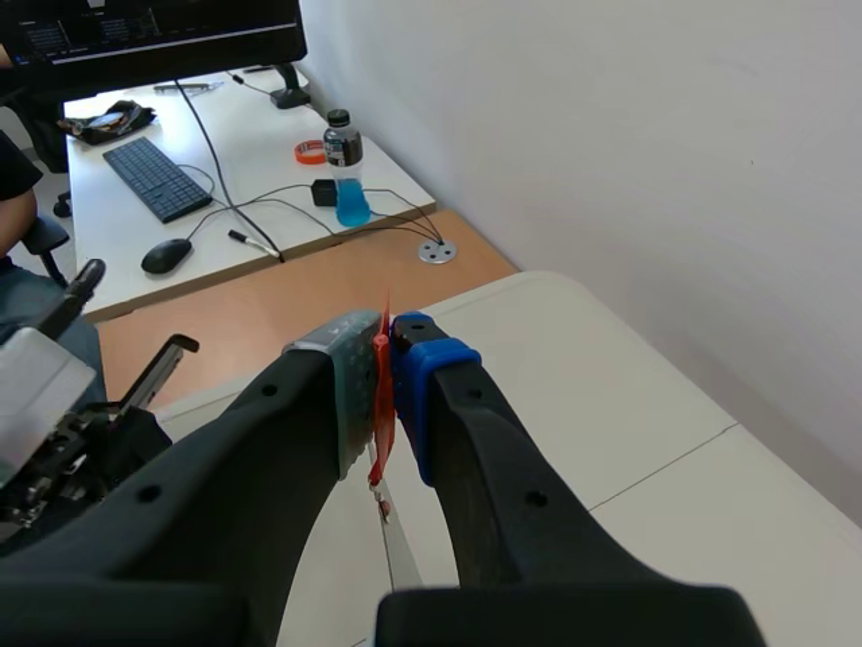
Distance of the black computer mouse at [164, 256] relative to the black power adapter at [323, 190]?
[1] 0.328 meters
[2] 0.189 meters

[1] 0.328 meters

